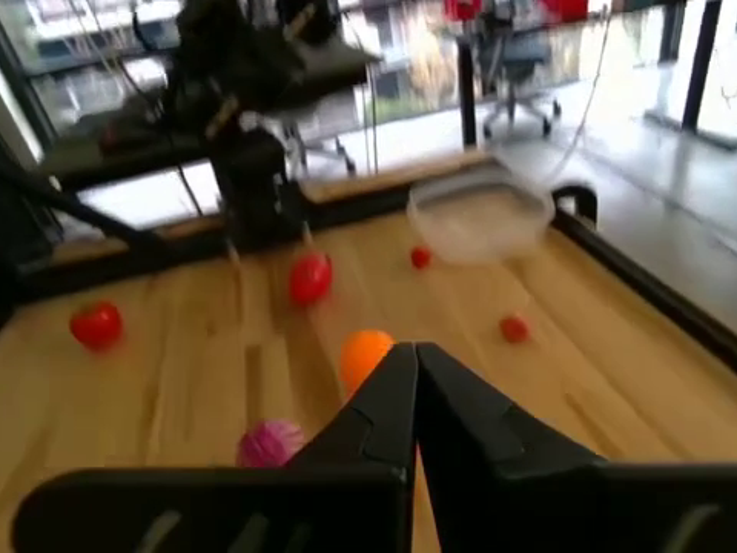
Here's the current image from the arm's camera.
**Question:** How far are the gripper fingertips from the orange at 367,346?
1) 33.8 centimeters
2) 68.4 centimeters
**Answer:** 1

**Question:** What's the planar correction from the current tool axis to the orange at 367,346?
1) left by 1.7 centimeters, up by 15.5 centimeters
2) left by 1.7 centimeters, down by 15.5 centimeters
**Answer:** 2

